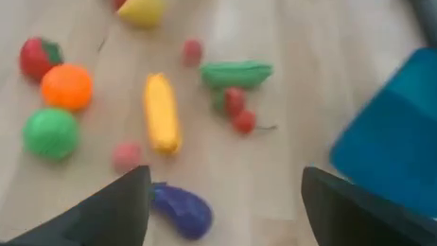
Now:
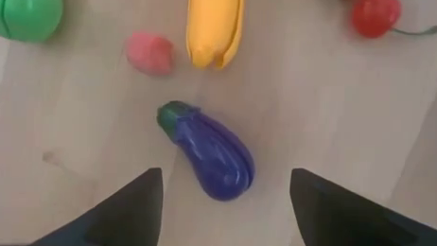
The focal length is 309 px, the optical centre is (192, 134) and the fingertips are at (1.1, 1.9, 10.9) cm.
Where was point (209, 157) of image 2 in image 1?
[183, 208]
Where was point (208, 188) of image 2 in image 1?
[185, 233]
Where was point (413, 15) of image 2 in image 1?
[262, 120]
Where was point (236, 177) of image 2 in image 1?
[204, 218]
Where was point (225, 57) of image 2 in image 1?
[177, 144]
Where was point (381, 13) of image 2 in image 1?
[248, 120]
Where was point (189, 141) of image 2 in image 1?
[168, 203]
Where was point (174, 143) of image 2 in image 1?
[155, 210]
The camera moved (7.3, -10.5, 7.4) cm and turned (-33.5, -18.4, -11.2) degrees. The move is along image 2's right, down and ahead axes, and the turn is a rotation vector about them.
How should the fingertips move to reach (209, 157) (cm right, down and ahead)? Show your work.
Same point in image 1: (183, 208)
Lens distortion: small
Corrected for the turn = (183, 208) rotated by (33.5, 18.4, 11.2) degrees = (292, 27)
Disparity in y = 27 - 157 = -130 px
Pixels from centre = 27 - 134 = -107 px
Depth = (focal length * move down - pixels from centre * move ahead) / disparity = (309 * (-10.5) - (-107) * 7.4) / (-130) = (-3244.5 - (-791.8)) / (-130) = -2452.7 / (-130) = 18.9 cm
Right of the camera = (x - centre x) * depth / focal length = (209 - 192) * 18.9 / 309 = 1.0 cm
Down from the camera = (y - centre y) * depth / focal length = (157 - 134) * 18.9 / 309 = 1.4 cm
Offset = (right, down, depth) - fingertips = (1.0, 1.4, 18.9) - (1.1, 1.9, 10.9) = (-0.1, -0.5, 8.0) cm
If I closed now, would that point be between the fingertips? no
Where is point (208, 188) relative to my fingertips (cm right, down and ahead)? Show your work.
Same point in image 1: (185, 233)
Lens distortion: small
Corrected for the turn = (185, 233) rotated by (33.5, 18.4, 11.2) degrees = (287, 54)
Disparity in y = 54 - 188 = -134 px
Pixels from centre = 54 - 134 = -80 px
Depth = (focal length * move down - pixels from centre * move ahead) / disparity = (309 * (-10.5) - (-80) * 7.4) / (-134) = (-3244.5 - (-592)) / (-134) = -2652.5 / (-134) = 19.8 cm
Right of the camera = (x - centre x) * depth / focal length = (208 - 192) * 19.8 / 309 = 1.0 cm
Down from the camera = (y - centre y) * depth / focal length = (188 - 134) * 19.8 / 309 = 3.5 cm
Offset = (right, down, depth) - fingertips = (1.0, 3.5, 19.8) - (1.1, 1.9, 10.9) = (-0.1, 1.6, 8.9) cm
If I closed now, would that point be between the fingertips? no
